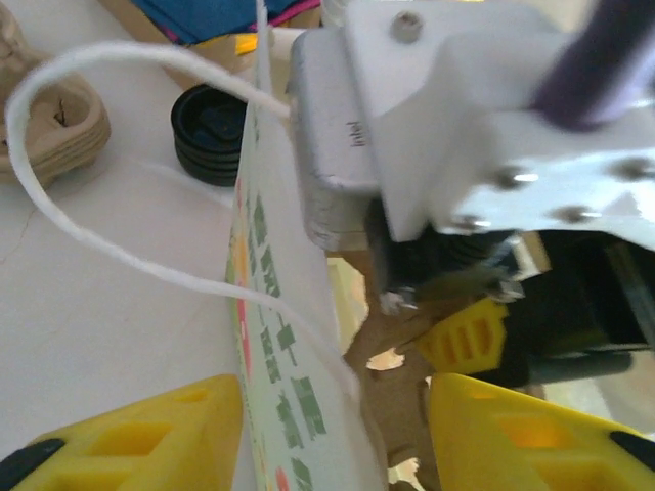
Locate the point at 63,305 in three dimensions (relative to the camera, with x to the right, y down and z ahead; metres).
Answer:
(-0.210, 0.048, 0.318)

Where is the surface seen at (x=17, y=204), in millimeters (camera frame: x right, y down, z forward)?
(-267, -35, 342)

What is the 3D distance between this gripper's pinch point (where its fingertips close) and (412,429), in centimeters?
8.6

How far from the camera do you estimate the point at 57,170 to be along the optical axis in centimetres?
31.9

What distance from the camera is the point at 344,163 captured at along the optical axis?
0.190 feet

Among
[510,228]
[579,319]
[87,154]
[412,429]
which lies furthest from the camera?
[87,154]

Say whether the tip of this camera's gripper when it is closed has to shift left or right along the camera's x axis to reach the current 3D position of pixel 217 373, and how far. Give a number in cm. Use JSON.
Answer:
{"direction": "left", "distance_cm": 9.1}

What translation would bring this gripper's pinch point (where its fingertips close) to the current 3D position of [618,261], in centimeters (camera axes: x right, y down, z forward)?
(6.8, -3.1, 0.2)

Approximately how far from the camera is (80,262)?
0.34 meters

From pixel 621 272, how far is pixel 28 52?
1.403ft

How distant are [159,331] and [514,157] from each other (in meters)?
0.33

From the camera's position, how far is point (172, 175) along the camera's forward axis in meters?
0.39

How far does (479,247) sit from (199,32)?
0.41m

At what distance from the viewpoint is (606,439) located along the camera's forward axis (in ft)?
0.20

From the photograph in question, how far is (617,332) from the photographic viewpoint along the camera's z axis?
0.300 feet

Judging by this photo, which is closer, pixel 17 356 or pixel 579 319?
pixel 579 319

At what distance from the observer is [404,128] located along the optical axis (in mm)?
57

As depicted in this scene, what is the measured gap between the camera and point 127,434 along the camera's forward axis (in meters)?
0.07

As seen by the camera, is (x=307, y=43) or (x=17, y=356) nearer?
(x=307, y=43)

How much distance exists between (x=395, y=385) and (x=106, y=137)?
318mm

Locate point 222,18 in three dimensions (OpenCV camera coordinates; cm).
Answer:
(-10.6, -22.8, 40.3)

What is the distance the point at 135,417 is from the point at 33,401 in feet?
0.95

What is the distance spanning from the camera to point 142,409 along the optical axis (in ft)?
0.24

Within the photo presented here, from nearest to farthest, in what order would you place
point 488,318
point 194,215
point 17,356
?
point 488,318 < point 17,356 < point 194,215

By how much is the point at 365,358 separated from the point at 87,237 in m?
0.30

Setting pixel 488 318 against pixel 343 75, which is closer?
pixel 343 75

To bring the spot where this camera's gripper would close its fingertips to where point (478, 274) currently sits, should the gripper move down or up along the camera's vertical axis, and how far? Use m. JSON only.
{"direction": "up", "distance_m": 0.030}
